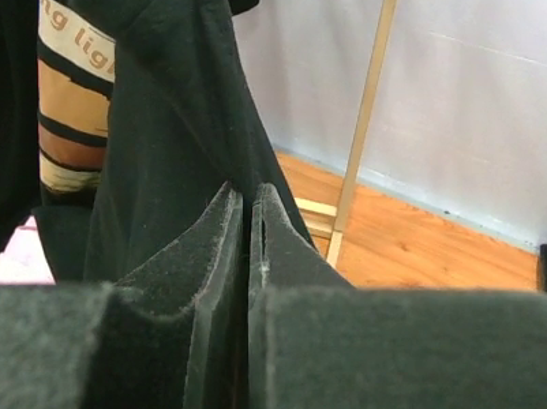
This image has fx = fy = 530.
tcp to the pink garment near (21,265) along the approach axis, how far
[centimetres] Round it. 9 cm.
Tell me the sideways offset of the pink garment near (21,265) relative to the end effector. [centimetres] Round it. 17 cm left.
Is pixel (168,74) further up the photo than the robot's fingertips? Yes.
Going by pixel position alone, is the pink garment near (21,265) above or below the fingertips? Below.
